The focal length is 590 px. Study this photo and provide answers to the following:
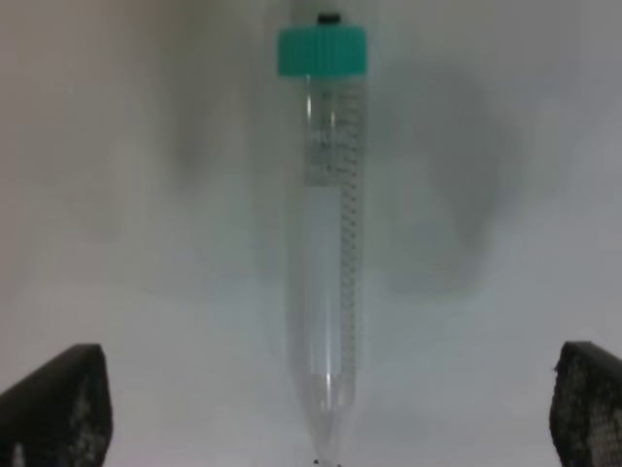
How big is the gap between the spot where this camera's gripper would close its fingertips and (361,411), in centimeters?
6.9

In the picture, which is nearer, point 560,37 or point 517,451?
point 560,37

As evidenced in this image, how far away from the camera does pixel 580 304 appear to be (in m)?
0.175

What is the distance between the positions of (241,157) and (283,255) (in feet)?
0.102

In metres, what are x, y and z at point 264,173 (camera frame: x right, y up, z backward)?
(-0.014, 0.018, -0.171)

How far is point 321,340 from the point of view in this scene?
18.0cm

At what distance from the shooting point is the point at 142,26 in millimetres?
164

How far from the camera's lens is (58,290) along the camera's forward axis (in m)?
0.179

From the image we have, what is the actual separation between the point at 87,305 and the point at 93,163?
43 mm

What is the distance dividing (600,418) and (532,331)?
2.68 inches

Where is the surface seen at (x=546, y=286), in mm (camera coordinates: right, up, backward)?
(68, -15, -174)

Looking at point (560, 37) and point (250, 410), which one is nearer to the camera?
point (560, 37)

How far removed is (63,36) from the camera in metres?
0.165

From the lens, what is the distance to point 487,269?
0.570ft

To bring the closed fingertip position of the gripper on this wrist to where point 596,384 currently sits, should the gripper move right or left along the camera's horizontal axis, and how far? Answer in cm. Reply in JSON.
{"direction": "right", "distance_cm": 5.0}

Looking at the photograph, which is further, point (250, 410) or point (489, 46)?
point (250, 410)

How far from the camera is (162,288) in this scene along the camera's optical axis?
0.178 metres

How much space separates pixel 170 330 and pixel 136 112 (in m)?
0.065

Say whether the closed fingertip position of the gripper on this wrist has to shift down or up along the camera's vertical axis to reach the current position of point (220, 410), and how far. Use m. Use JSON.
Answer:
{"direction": "down", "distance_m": 0.025}

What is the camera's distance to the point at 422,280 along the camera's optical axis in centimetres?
17.5

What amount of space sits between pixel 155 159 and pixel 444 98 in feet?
0.274

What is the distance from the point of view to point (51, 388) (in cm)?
10.2

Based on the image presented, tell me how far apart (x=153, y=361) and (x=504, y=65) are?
134 mm

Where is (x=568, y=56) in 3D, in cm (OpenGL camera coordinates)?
(6.9, 4.8, -16.2)

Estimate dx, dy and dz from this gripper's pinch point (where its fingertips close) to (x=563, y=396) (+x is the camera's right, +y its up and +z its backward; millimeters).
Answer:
(50, -4, -4)
